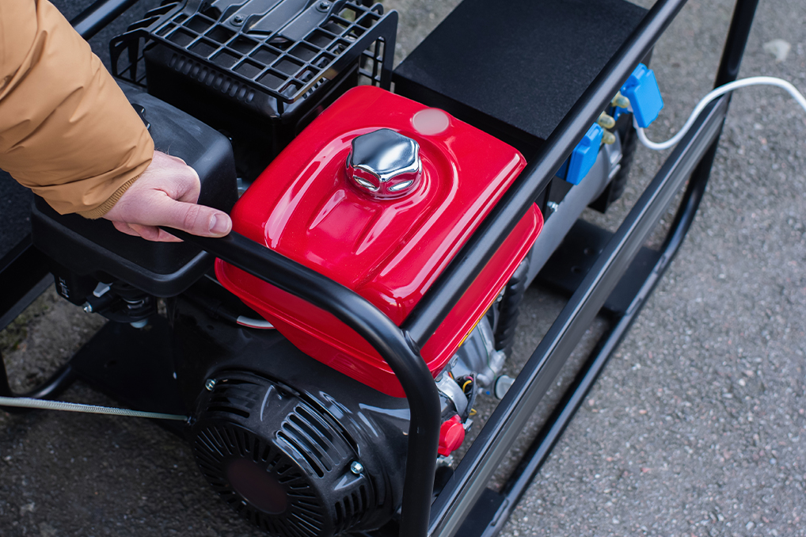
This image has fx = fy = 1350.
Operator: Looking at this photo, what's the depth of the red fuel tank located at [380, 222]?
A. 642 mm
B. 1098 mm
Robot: B
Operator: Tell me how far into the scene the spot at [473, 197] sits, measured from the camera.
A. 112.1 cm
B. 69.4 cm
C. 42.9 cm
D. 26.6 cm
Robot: A
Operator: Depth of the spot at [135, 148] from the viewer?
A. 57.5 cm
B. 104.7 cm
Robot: B
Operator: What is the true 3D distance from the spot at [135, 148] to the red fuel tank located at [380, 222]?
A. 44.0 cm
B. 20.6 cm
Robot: B
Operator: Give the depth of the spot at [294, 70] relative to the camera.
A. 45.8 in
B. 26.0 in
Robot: A
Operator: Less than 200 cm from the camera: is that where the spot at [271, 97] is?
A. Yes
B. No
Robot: A
